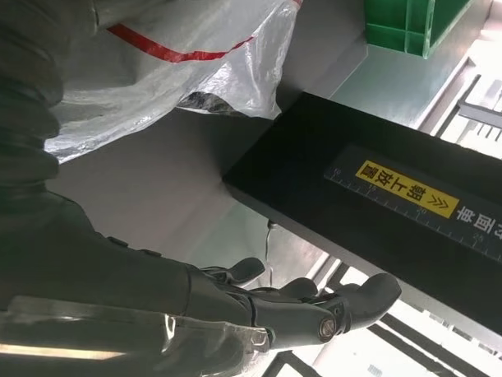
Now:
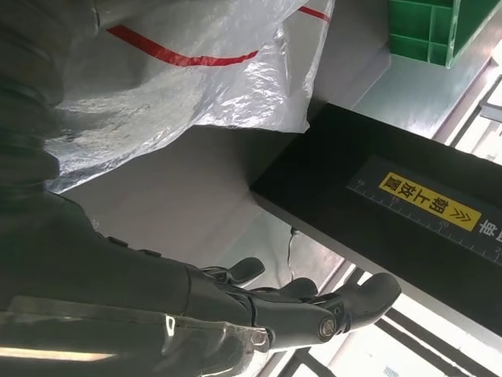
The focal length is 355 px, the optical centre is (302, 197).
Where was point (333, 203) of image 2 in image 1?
[308, 193]
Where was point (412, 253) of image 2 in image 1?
[389, 241]
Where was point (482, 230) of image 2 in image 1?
[460, 217]
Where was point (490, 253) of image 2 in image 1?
[467, 240]
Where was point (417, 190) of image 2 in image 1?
[394, 178]
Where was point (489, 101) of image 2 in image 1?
[467, 101]
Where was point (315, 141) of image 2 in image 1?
[290, 130]
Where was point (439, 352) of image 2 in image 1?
[422, 348]
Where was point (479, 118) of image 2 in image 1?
[457, 117]
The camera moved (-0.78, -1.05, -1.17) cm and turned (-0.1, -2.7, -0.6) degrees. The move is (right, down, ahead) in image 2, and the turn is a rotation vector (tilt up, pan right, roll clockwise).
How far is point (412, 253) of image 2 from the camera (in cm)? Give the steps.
In image 1: (389, 241)
Lens distortion: small
Without the rotation = (389, 241) rotated by (0.1, 2.7, 0.6) degrees = (406, 242)
Disparity in y = 242 - 253 = -11 px
Pixels from centre = 242 - 197 = 45 px
Depth = (focal length * move down - pixels from centre * move ahead) / disparity = (355 * (-1.05) - 45 * (-1.17)) / (-11) = (-372.75 - (-52.65)) / (-11) = -320.1 / (-11) = 29.1 cm
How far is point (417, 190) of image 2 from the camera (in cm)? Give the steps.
In image 1: (394, 178)
Lens distortion: small
Without the rotation = (394, 178) rotated by (0.1, 2.7, 0.6) degrees = (412, 178)
Disparity in y = 178 - 190 = -12 px
Pixels from centre = 178 - 197 = -19 px
Depth = (focal length * move down - pixels from centre * move ahead) / disparity = (355 * (-1.05) - (-19) * (-1.17)) / (-12) = (-372.75 - 22.23) / (-12) = -394.98 / (-12) = 32.9 cm
